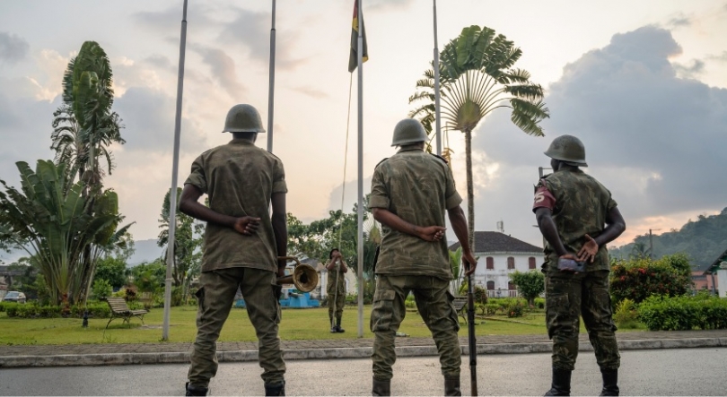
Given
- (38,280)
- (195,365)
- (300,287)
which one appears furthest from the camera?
(38,280)

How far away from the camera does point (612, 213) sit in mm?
5355

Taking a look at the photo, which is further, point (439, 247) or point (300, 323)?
point (300, 323)

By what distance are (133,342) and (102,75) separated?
22382 millimetres

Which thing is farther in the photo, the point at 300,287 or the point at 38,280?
the point at 38,280

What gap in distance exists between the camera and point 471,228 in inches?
1004

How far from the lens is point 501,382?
6648 mm

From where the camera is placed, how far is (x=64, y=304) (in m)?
24.5

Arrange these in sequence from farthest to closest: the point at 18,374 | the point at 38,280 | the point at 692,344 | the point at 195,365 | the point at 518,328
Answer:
the point at 38,280, the point at 518,328, the point at 692,344, the point at 18,374, the point at 195,365

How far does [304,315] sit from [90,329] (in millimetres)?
10995

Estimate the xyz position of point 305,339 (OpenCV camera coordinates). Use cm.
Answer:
(-113, 275, 1195)

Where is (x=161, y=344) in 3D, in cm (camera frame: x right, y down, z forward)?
(-349, 252, 1057)

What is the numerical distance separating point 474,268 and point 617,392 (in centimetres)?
153

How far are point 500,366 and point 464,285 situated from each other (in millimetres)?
20226

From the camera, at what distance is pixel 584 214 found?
5.15 m

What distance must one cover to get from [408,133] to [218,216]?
1687 mm

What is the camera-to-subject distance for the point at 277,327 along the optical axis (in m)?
4.75

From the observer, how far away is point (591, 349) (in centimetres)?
1030

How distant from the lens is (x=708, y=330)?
13.9 metres

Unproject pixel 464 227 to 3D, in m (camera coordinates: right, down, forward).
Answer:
(0.82, 0.23, 4.98)

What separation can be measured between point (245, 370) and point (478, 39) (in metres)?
20.9

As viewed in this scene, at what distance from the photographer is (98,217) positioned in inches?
961
